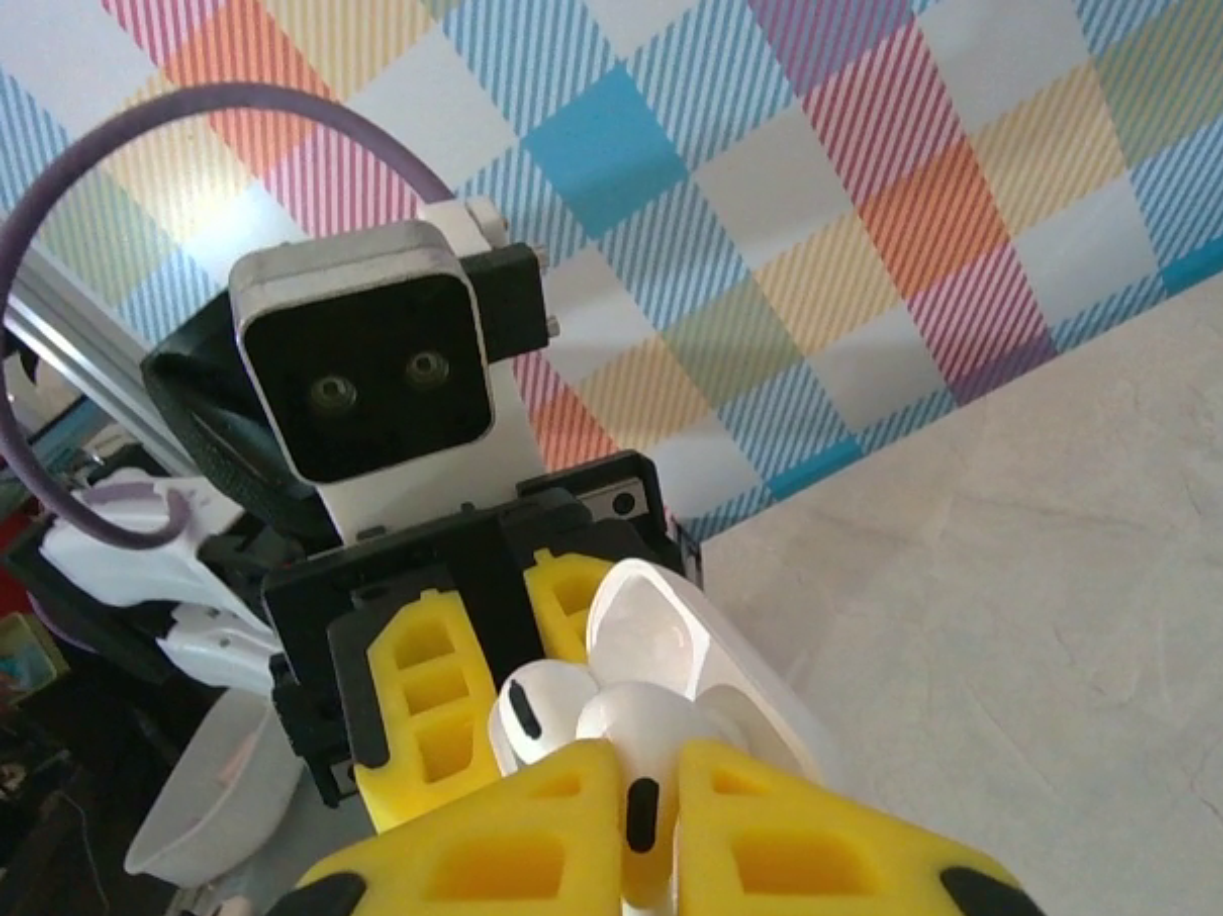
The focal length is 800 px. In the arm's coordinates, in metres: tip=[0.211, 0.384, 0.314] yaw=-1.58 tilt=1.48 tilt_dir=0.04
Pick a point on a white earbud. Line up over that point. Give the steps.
White earbud: at (546, 696)
Spot straight below the gripper: (650, 787)
Offset right in the picture ≈ -0.015 m
Offset up in the picture ≈ 0.021 m
Picture right, in the arm's axes = (cos(yaw), sin(yaw)) = (cos(-1.58), sin(-1.58)) = (-0.009, -1.000)
Picture up, in the arm's axes = (-sin(yaw), cos(yaw)) = (1.000, -0.009)
Move = offset right * picture right + offset up * picture up = -0.015 * (-0.009, -1.000) + 0.021 * (1.000, -0.009) = (0.021, 0.015) m
Goal = tip + move = (0.211, 0.384) + (0.021, 0.015) = (0.232, 0.399) m
Length of the move = sqrt(0.021^2 + 0.015^2) = 0.026 m
Lined up before moving (within 0.02 m)? 0.026 >= 0.02, so no
